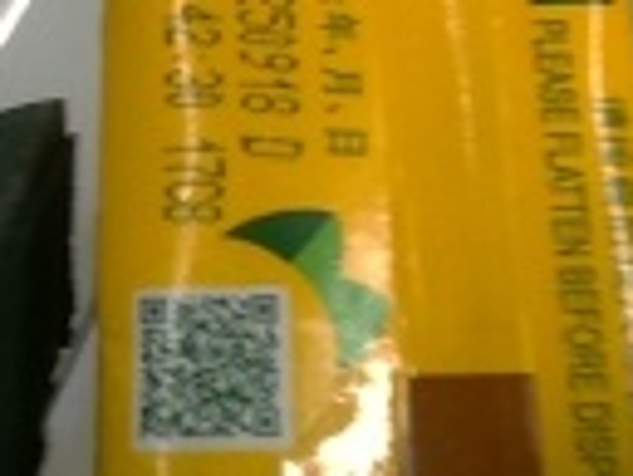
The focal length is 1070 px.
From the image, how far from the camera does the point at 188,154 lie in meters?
0.074

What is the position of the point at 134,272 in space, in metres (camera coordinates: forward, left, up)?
(0.072, 0.012, -0.002)

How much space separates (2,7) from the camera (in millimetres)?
187

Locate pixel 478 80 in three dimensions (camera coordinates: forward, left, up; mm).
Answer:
(78, -12, 12)

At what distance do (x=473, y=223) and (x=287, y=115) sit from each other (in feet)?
0.049

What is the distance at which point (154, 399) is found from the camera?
71mm

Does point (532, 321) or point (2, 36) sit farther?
point (2, 36)

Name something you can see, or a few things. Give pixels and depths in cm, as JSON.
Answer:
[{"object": "carton", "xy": [370, 174], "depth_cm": 7.6}]

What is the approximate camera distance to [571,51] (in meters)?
0.079

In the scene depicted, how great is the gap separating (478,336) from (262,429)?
0.016 meters

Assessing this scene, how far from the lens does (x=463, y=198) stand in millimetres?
76

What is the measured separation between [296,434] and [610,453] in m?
0.019

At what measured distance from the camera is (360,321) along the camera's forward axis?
7.4 cm

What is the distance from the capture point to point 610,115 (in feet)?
0.257

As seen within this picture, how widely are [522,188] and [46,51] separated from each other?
5.10 inches

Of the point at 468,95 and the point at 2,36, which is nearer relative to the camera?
the point at 468,95

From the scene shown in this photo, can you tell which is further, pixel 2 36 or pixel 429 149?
pixel 2 36

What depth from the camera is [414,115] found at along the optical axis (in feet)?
0.252
